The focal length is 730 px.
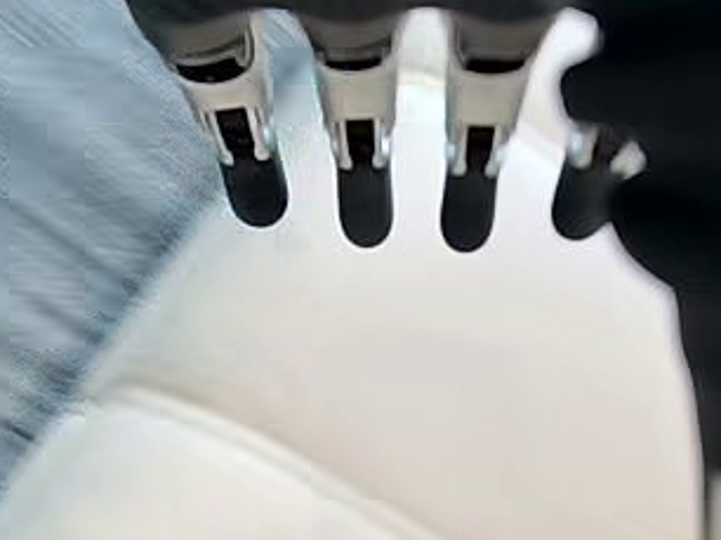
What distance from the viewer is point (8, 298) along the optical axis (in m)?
0.62

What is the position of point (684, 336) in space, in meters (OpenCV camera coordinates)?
(0.027, 0.005, 0.059)

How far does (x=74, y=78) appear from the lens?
67.1 centimetres

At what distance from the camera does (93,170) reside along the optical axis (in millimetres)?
665

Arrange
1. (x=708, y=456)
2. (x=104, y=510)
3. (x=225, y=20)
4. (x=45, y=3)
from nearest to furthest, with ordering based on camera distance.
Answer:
(x=708, y=456)
(x=225, y=20)
(x=104, y=510)
(x=45, y=3)

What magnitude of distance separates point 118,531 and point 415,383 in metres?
0.13

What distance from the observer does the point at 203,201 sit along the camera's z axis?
696 millimetres

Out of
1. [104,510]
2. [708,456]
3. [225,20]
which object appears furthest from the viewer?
[104,510]

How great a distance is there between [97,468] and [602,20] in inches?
11.38

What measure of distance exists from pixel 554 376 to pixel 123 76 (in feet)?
1.63

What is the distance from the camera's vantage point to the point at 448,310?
33.1 cm

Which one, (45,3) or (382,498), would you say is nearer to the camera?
(382,498)

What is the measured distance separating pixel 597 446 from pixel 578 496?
2.7 cm

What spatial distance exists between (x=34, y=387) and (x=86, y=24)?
0.30 metres

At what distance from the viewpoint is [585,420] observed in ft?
1.15

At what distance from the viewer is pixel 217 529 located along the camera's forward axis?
0.28 meters

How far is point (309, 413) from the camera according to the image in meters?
0.30

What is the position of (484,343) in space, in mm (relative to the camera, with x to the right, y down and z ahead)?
(57, 34, 334)

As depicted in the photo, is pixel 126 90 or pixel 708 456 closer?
pixel 708 456

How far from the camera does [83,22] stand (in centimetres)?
68.2

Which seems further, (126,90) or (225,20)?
(126,90)

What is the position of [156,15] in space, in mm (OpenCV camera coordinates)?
(-24, -31, 100)

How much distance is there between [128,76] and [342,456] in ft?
1.61
